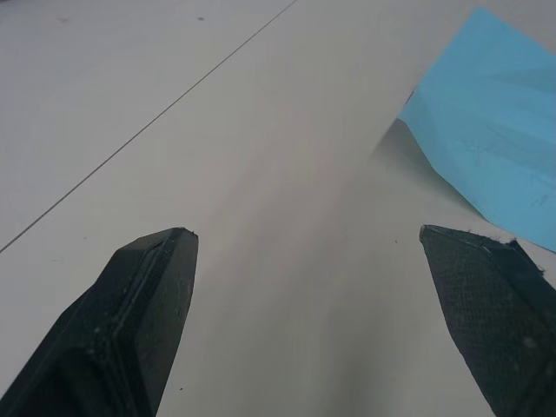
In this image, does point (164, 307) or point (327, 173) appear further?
point (327, 173)

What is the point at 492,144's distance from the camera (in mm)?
187

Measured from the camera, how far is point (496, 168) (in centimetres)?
18.5

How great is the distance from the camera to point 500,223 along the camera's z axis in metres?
0.183

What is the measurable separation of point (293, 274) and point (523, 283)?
0.112 meters

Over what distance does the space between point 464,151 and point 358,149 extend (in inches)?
2.31

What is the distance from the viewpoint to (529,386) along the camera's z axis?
0.193 feet

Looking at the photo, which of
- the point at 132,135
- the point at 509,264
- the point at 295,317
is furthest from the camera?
the point at 132,135

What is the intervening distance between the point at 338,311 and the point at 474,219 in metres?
0.095

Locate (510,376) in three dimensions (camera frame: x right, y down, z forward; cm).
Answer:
(4.4, 3.2, 6.3)

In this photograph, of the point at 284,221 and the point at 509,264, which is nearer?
the point at 509,264

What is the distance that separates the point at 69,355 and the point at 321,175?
0.543 feet

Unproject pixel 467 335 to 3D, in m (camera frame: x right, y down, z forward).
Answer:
(0.043, 0.029, 0.077)

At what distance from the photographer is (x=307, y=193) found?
19.6 cm

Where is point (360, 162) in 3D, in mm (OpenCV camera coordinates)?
(49, -27, 205)

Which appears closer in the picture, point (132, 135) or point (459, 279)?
point (459, 279)

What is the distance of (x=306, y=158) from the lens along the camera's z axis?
21.0 centimetres

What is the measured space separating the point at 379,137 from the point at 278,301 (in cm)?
12.1

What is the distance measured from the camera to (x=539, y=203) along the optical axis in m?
0.180

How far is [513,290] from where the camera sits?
62mm

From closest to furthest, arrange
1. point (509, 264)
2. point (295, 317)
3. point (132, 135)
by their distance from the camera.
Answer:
point (509, 264)
point (295, 317)
point (132, 135)

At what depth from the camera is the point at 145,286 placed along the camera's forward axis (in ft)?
0.211

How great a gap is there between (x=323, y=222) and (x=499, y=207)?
96 mm
